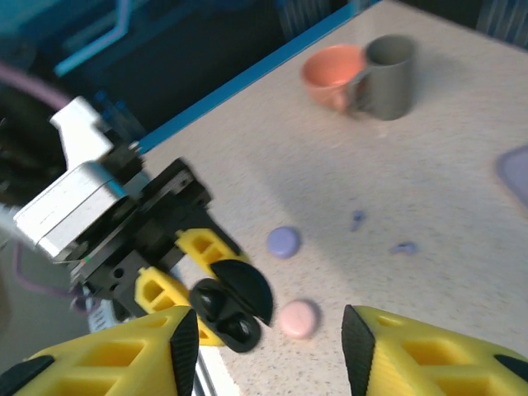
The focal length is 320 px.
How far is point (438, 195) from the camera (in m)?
0.465
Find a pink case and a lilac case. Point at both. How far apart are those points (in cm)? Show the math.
Pink case: at (297, 318), depth ≈ 41.6 cm
Lilac case: at (283, 241), depth ≈ 48.3 cm
Gap across the image ≈ 9.2 cm
Depth gap = 48.3 - 41.6 = 6.7 cm
Distance = √(gap across the image² + depth gap²) = √(9.2² + 6.7²) = 11.4 cm
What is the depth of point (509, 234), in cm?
40.8
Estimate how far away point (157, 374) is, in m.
0.063
